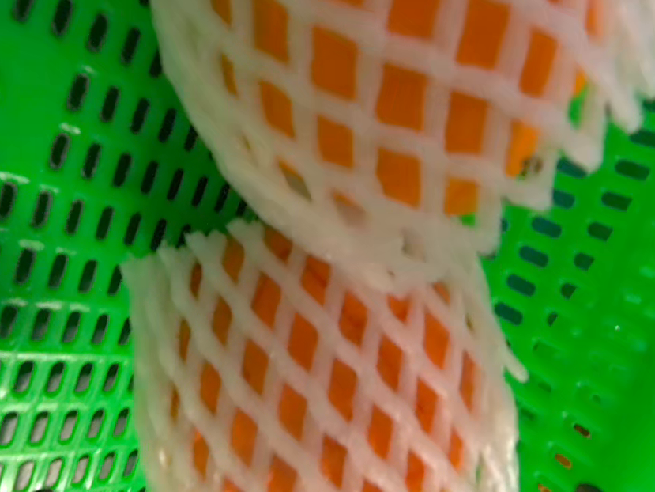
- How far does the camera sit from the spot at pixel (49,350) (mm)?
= 117
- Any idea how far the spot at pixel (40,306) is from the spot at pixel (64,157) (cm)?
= 3.1
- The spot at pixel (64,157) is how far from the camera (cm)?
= 10.3
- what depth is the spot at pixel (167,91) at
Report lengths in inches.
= 4.3
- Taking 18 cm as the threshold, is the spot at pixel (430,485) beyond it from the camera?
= nope
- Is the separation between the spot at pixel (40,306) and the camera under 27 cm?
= yep
